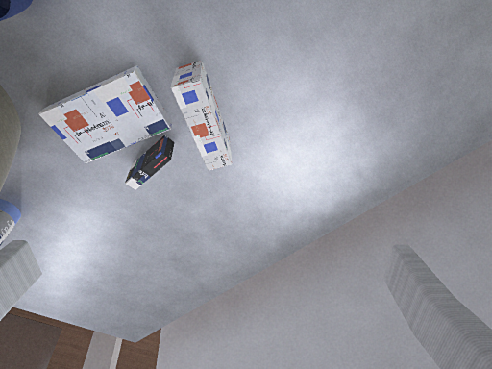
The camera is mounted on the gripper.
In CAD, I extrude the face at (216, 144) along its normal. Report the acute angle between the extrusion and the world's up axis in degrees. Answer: 0
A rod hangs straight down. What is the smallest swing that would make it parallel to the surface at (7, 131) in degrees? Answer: 14
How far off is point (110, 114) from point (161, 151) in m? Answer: 0.057
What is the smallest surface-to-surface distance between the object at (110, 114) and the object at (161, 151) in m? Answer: 0.009
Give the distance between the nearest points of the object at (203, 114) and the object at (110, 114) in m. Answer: 0.026
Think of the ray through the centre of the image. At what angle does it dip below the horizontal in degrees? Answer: 50
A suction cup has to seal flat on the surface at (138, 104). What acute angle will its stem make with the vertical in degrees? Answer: 0
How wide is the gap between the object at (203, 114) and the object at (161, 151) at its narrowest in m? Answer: 0.034
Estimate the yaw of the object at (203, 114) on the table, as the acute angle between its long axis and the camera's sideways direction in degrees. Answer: 75
